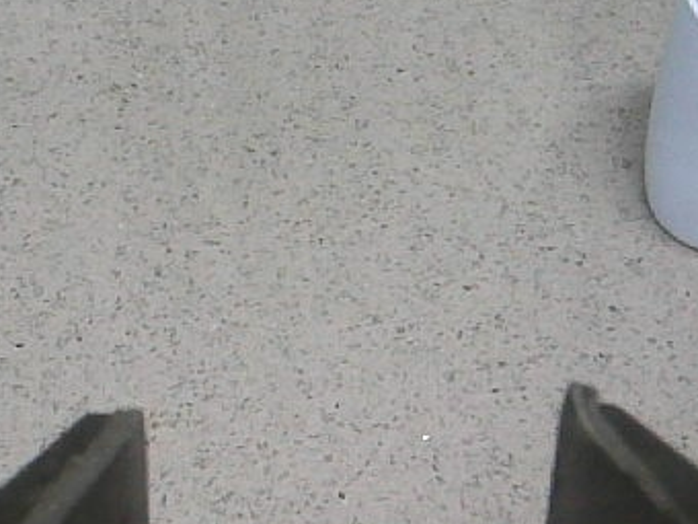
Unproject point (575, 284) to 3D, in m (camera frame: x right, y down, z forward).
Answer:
(0.085, 0.008, 0.378)

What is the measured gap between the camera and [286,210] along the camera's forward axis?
39.9 centimetres

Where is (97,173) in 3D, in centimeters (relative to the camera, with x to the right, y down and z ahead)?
(-10.3, -3.6, 41.0)

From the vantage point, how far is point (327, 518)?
32.5cm

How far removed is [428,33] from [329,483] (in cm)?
22.2

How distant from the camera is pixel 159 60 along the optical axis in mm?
449

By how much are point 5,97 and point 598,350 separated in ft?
0.89

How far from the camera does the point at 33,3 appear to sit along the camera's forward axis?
472 millimetres

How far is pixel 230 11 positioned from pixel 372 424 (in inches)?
8.73

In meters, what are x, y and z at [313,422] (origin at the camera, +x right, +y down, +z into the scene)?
(-0.012, 0.055, 0.345)

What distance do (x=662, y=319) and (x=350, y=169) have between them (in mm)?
135

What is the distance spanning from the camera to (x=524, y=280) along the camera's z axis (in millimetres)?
379

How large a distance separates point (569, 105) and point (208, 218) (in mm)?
162

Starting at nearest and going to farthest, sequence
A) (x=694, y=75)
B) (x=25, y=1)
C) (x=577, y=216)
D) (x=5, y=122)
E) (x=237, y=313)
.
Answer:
(x=694, y=75)
(x=237, y=313)
(x=577, y=216)
(x=5, y=122)
(x=25, y=1)

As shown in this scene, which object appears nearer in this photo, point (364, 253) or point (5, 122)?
point (364, 253)

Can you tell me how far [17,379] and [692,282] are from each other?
0.813 feet

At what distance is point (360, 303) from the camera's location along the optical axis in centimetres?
37.3

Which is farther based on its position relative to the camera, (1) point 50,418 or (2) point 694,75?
(1) point 50,418

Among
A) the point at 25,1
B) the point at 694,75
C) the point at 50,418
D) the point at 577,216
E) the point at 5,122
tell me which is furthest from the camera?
the point at 25,1

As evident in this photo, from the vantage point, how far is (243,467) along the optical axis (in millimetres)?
335

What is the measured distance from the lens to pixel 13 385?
354 mm

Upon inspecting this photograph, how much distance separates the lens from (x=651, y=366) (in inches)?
14.06

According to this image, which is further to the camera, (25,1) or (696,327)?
(25,1)
